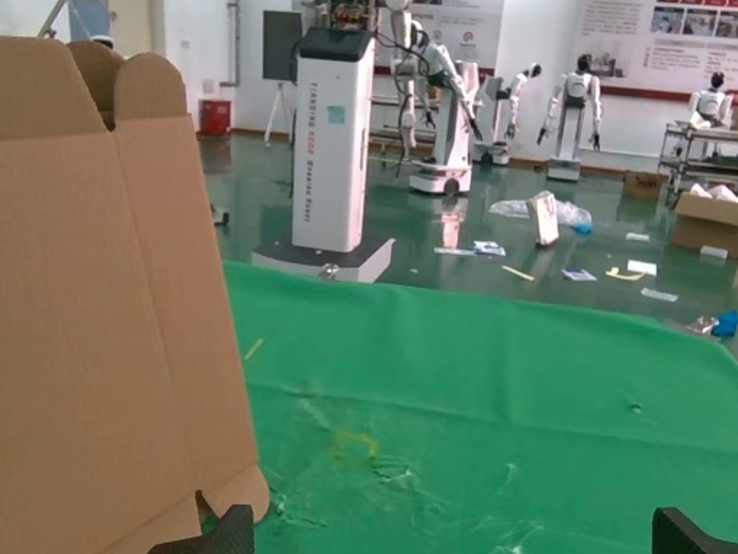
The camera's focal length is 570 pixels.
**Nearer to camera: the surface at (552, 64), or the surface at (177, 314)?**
surface at (177, 314)

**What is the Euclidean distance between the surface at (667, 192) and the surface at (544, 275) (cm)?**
287

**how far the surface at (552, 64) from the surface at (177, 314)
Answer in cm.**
633

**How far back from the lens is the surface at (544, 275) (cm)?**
328

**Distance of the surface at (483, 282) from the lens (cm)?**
309

